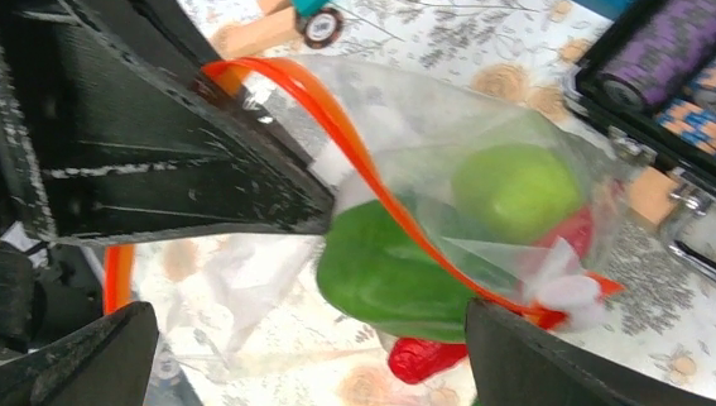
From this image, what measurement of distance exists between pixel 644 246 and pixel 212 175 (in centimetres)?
28.2

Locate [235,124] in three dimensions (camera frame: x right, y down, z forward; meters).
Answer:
(-0.032, -0.020, 0.141)

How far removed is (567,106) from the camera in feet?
1.253

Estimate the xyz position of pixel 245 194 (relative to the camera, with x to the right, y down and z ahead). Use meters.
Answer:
(-0.032, -0.002, 0.154)

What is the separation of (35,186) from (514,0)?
0.379 metres

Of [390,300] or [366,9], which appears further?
[366,9]

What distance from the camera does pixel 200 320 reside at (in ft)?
1.486

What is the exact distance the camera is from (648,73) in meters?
0.322

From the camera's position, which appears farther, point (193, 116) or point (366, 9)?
point (366, 9)

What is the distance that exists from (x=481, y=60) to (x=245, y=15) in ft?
0.817

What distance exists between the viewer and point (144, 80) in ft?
0.441

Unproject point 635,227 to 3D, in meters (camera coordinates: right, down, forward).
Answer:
(0.166, 0.015, 0.341)

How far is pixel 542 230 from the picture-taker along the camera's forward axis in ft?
0.948

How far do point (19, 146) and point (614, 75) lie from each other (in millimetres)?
309

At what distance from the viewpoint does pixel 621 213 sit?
321 millimetres

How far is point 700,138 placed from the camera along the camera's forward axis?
11.85 inches

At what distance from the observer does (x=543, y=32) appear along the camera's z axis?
1.334ft

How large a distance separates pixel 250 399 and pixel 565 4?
14.55 inches

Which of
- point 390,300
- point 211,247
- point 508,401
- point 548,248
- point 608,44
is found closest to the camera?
point 508,401

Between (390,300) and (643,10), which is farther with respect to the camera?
(643,10)

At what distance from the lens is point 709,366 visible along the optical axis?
304mm

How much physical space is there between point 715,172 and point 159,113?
28.5 centimetres

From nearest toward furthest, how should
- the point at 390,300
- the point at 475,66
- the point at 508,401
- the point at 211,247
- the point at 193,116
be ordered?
the point at 508,401, the point at 193,116, the point at 390,300, the point at 475,66, the point at 211,247
